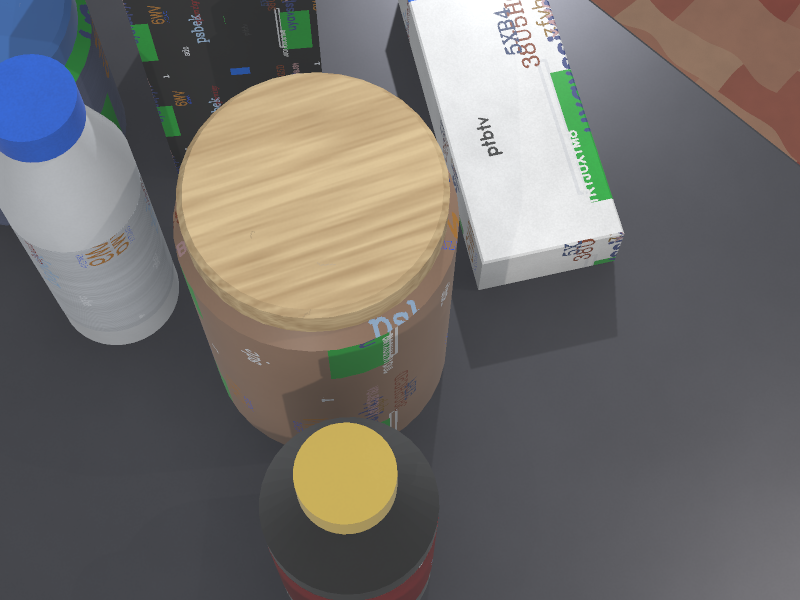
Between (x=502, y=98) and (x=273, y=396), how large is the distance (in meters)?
0.166

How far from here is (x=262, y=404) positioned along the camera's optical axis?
47.3 cm

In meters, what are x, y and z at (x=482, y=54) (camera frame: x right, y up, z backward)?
(0.034, 0.100, -0.553)

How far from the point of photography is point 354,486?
38.7 cm

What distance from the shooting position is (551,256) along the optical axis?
527 mm

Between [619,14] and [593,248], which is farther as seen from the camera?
[619,14]

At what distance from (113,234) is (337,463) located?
0.121 metres

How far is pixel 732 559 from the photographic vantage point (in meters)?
0.503

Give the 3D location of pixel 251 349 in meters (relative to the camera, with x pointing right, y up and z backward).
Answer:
(-0.046, -0.015, -0.418)

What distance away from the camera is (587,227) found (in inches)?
20.62

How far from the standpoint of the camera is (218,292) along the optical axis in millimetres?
401

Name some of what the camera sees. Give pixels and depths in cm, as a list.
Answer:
- jar [319,251]: 39.7 cm

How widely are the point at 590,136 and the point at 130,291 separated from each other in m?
0.190

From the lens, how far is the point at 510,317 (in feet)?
1.768

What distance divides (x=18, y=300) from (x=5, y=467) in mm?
68

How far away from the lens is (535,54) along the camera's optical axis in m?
0.553

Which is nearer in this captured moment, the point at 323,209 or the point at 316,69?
the point at 323,209

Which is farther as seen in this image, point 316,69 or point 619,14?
point 619,14
